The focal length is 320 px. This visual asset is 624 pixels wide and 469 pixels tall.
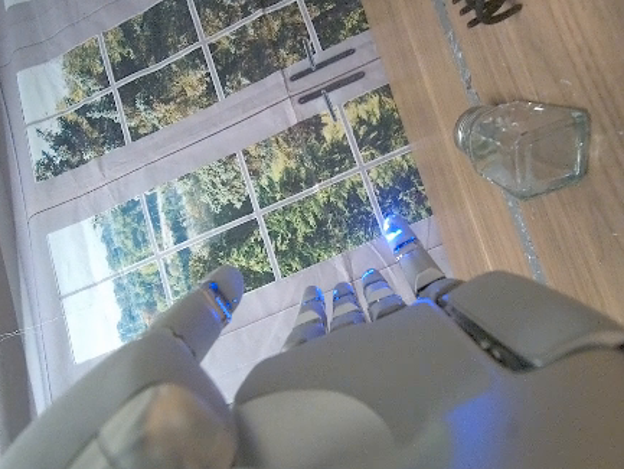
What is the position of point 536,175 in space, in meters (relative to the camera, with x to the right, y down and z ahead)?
(0.128, -0.031, 0.177)

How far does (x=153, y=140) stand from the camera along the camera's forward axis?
636 mm

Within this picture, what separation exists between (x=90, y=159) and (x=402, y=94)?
58.8 cm

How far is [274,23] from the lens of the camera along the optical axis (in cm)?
62.3

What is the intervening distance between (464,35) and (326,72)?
35.7 centimetres

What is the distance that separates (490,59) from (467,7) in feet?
0.174

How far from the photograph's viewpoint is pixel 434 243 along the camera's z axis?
52.7 centimetres

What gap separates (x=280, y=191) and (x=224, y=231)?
120 millimetres

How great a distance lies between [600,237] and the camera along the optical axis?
0.182 m

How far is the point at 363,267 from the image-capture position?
1.762 feet

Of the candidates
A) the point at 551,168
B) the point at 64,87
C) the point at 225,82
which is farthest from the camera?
the point at 64,87

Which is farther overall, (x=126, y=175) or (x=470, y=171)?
(x=126, y=175)

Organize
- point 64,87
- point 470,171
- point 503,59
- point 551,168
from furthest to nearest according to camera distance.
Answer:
point 64,87
point 470,171
point 503,59
point 551,168

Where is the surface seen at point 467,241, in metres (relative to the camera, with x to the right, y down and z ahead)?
(0.201, 0.009, 0.404)

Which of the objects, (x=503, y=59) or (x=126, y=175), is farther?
(x=126, y=175)

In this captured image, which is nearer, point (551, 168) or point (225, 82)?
point (551, 168)

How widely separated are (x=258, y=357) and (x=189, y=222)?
0.826 ft

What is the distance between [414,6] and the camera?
358 mm

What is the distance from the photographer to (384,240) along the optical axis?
0.539 metres

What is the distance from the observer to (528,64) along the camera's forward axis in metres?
0.203

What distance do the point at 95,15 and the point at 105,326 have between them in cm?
57.2

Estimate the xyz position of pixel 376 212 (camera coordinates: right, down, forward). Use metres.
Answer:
(0.112, -0.033, 0.547)

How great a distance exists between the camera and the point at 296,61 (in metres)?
0.606
